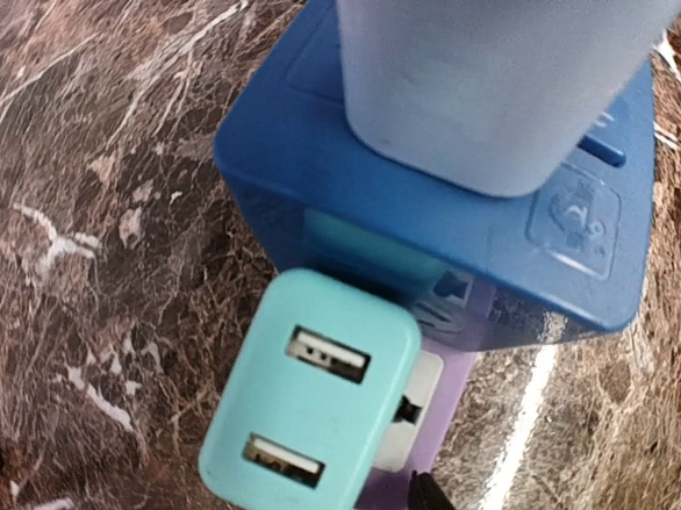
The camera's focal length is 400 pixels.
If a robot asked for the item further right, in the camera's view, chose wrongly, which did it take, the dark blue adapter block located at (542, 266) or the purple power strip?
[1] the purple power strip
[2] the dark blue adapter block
1
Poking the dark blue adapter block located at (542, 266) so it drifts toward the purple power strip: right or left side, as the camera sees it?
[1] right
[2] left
1
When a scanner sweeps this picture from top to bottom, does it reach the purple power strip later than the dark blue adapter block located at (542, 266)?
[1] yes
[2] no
1
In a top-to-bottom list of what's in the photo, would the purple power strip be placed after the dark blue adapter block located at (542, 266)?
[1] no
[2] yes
2
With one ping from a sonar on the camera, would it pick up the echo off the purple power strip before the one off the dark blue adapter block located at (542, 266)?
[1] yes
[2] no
2
